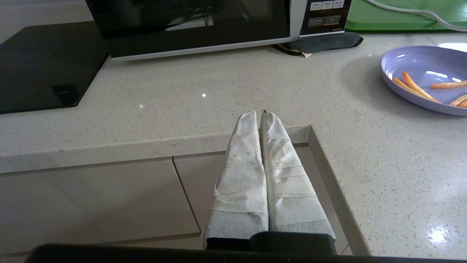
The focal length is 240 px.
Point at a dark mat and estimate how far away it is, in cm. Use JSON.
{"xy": [320, 42], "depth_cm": 48.8}
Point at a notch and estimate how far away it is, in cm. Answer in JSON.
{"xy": [310, 132], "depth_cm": 34.5}
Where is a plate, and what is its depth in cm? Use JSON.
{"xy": [427, 78], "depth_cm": 41.9}
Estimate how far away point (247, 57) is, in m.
0.50
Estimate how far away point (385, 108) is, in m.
0.37
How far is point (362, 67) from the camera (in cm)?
45.2
